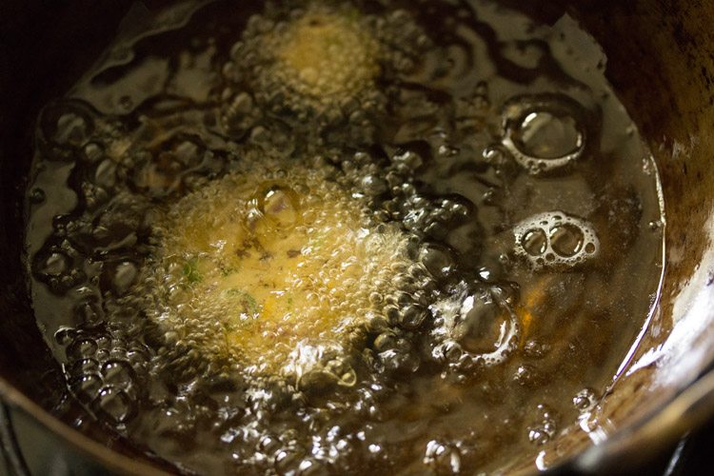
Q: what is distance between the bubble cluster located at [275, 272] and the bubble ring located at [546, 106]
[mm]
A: 81 mm
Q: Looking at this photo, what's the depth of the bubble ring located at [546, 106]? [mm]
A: 337 mm
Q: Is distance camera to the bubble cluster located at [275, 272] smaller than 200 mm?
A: no
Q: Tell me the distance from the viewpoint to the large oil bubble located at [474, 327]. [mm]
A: 305 mm
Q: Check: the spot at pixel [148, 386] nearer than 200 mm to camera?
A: no
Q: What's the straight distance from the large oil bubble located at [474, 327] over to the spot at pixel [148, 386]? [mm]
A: 74 mm
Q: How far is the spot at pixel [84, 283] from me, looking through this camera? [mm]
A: 313 mm
